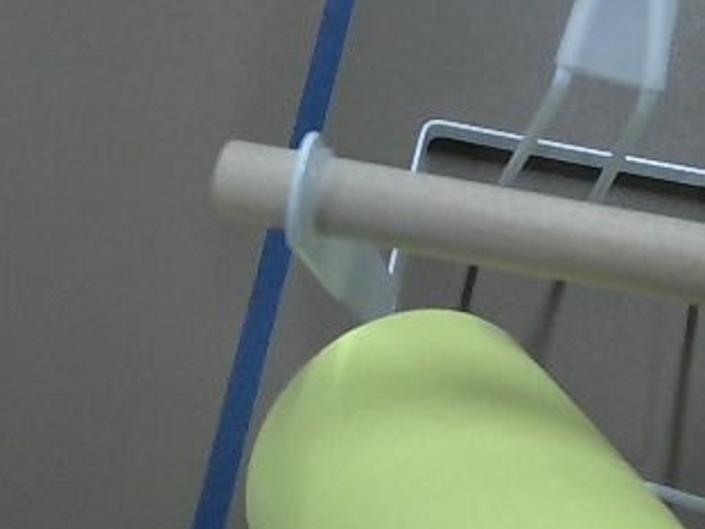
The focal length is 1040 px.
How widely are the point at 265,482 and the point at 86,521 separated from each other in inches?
5.29

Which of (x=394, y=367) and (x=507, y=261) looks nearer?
(x=507, y=261)

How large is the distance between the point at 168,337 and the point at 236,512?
6.0 cm

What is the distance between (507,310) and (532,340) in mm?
12

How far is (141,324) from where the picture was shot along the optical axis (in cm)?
35.4

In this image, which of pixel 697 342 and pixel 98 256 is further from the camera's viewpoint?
pixel 98 256

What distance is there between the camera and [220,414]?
345 mm

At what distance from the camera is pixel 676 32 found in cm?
34.9

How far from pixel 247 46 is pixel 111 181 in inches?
2.58

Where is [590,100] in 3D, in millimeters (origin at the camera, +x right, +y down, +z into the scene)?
(81, -56, 348)

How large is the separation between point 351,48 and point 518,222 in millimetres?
209

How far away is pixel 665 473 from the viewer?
322mm

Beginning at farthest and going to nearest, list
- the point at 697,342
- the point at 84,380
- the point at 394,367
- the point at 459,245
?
the point at 84,380 → the point at 697,342 → the point at 394,367 → the point at 459,245

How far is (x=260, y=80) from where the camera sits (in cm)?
36.5

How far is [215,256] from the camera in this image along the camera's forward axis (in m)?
0.355

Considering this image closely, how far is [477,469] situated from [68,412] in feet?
0.651

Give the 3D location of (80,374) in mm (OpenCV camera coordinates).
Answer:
(-87, 35, 353)

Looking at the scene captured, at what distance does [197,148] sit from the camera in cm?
36.3

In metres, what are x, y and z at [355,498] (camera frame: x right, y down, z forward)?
(0.001, 0.044, 0.202)

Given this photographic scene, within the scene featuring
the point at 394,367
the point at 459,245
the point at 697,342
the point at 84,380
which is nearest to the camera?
the point at 459,245

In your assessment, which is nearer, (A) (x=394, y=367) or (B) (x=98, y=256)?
(A) (x=394, y=367)

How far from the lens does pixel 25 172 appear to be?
36.9cm

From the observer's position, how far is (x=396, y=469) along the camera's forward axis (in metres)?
0.199
